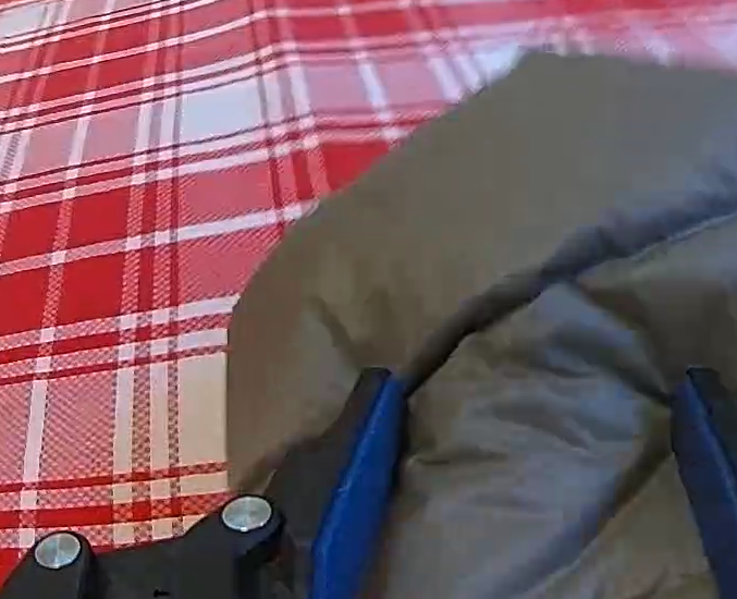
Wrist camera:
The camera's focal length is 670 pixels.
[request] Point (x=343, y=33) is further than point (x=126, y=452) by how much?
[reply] Roughly 0.136 m.
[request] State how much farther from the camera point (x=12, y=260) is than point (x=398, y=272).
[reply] Roughly 0.128 m.
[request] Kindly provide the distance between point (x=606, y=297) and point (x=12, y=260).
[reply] Roughly 0.243 m.
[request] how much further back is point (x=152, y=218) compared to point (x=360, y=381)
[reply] Roughly 0.151 m.
